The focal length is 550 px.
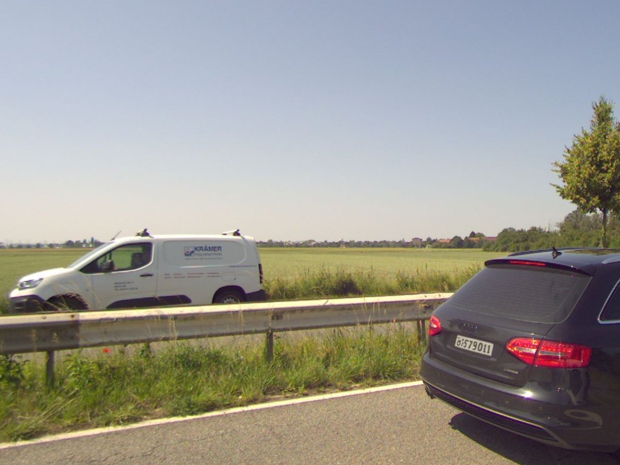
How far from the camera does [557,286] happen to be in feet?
11.8

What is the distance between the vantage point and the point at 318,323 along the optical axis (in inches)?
244

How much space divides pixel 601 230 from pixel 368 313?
1068 inches

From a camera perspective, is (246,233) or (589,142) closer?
(246,233)

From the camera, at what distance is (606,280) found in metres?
3.43

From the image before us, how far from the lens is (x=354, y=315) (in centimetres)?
637

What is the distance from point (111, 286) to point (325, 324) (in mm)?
6184

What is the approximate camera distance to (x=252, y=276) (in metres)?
12.2

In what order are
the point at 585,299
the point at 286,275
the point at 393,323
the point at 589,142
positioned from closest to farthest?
the point at 585,299 < the point at 393,323 < the point at 286,275 < the point at 589,142

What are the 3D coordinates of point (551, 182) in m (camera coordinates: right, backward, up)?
(14.04, -30.54, 2.83)

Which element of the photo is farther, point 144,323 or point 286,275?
point 286,275

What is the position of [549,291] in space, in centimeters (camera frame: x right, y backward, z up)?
(158, -347, -38)

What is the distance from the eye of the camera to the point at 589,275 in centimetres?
345

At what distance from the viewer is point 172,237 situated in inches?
491

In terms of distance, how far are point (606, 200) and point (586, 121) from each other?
15.4 feet

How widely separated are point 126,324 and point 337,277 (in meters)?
13.9

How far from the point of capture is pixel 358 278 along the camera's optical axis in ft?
65.2

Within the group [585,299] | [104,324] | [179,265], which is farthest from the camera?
[179,265]

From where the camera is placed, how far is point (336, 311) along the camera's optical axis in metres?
6.30

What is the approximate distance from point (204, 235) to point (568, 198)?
74.5ft

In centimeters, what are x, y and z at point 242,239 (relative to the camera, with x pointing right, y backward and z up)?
(-144, -1233, -14)

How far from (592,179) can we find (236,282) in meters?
22.6
